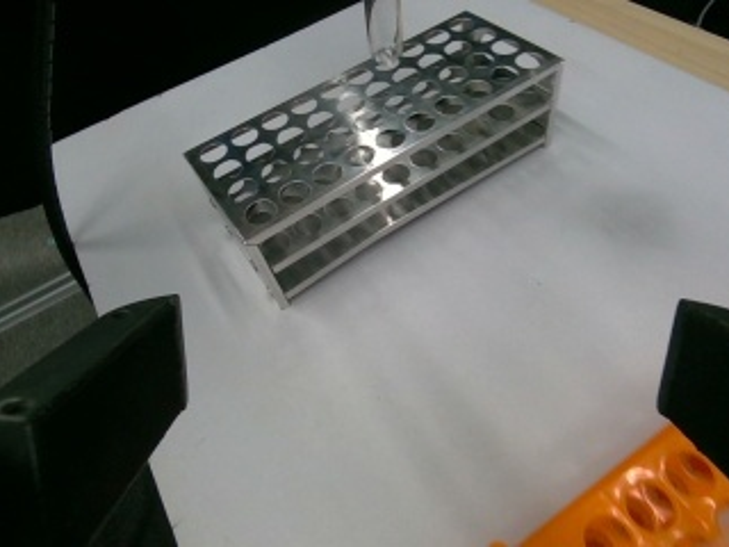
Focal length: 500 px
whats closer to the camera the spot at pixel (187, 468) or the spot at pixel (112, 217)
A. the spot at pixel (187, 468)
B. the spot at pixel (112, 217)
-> A.
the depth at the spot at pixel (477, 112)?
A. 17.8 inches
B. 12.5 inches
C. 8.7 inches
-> B.
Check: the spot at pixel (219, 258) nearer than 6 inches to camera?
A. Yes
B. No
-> B.
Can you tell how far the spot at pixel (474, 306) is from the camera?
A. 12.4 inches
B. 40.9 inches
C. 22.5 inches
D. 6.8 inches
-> A.
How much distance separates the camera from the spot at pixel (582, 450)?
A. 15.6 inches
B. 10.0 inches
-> B.
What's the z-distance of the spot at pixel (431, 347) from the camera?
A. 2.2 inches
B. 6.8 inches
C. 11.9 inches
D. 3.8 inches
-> C.
